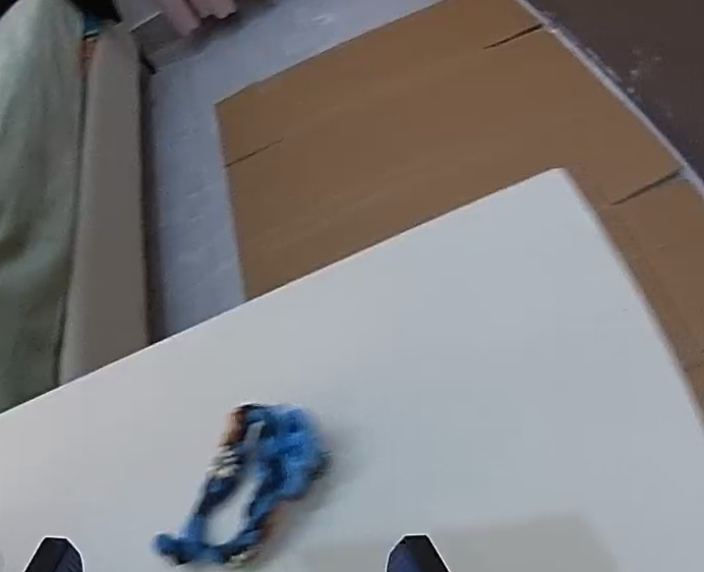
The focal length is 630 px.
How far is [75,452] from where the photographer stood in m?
0.304

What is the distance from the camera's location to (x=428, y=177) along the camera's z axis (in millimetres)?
971

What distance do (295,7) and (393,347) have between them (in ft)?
4.724

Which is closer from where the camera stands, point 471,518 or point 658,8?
point 471,518

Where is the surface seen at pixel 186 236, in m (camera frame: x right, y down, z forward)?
(-0.295, -0.093, 1.109)

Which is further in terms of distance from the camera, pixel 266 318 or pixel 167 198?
pixel 167 198

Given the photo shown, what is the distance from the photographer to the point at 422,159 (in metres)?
1.000

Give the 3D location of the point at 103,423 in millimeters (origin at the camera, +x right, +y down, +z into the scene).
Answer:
(-132, 72, 309)

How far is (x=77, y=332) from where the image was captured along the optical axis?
0.665 meters

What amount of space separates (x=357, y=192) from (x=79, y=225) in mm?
437

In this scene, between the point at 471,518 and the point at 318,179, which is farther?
the point at 318,179

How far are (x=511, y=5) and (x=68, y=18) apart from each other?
87.3 cm

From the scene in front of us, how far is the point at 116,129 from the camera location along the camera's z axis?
1.065 m

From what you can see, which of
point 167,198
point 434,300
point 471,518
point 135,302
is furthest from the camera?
point 167,198

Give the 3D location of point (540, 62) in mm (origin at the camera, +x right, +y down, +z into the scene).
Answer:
(345, -400, 1035)

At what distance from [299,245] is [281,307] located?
26.81 inches

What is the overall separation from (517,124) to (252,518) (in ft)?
2.868

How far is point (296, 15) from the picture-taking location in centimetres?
145.9

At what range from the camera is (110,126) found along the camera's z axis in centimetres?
104.6

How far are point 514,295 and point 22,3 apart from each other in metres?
1.153

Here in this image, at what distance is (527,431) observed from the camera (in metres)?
0.226

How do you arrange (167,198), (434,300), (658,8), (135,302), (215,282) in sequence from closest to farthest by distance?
(434,300), (658,8), (135,302), (215,282), (167,198)

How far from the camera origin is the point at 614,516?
0.194 meters
